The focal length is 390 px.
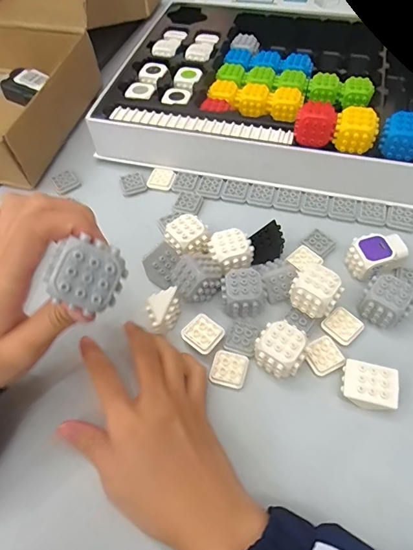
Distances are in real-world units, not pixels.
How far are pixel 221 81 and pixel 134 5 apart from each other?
24.5 centimetres

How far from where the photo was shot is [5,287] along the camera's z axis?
0.686 feet

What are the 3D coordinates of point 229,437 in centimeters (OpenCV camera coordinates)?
(1.7, 11.9, 28.8)

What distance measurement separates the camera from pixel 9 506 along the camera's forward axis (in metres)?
0.277

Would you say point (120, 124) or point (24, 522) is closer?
point (24, 522)

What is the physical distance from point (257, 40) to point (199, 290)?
0.379m

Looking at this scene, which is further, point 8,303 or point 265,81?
point 265,81

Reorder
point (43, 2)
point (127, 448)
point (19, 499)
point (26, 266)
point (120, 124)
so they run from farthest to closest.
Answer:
point (43, 2) → point (120, 124) → point (19, 499) → point (127, 448) → point (26, 266)

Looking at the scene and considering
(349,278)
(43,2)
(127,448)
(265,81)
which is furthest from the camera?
(43,2)

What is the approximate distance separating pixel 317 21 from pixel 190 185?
0.310 meters

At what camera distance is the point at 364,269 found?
0.340 m

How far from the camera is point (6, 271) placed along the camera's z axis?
0.679 ft

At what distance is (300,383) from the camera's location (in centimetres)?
31.1

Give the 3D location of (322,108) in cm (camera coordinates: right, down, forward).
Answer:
(10.8, -15.5, 36.5)

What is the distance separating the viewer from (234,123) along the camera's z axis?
0.411 m

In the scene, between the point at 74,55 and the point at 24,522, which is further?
the point at 74,55

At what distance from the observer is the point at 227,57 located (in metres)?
0.493

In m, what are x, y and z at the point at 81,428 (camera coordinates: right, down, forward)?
(-0.088, 0.108, 0.276)

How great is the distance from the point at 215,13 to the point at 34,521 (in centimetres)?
60.2

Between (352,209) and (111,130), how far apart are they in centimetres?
26.6

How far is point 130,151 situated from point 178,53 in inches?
6.24

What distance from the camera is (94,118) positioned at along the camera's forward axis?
1.367 ft

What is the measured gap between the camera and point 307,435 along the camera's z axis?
29.1 cm
